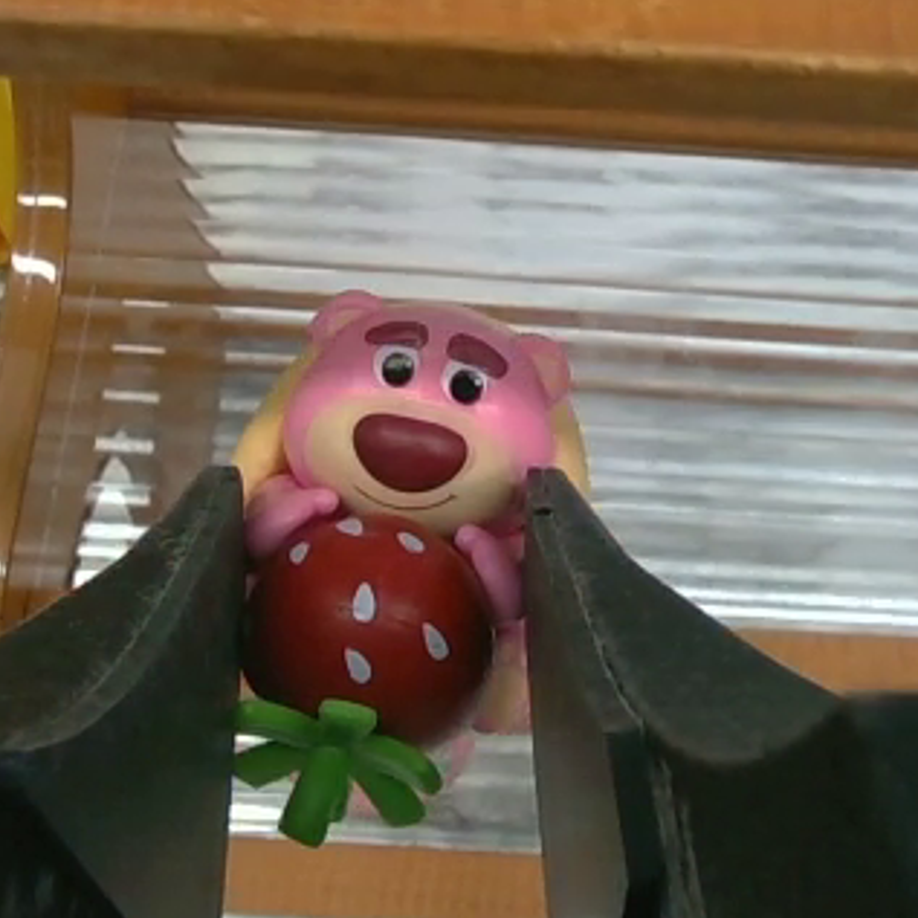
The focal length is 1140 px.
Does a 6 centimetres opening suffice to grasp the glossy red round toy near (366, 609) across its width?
yes
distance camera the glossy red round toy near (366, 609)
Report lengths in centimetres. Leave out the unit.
12.8
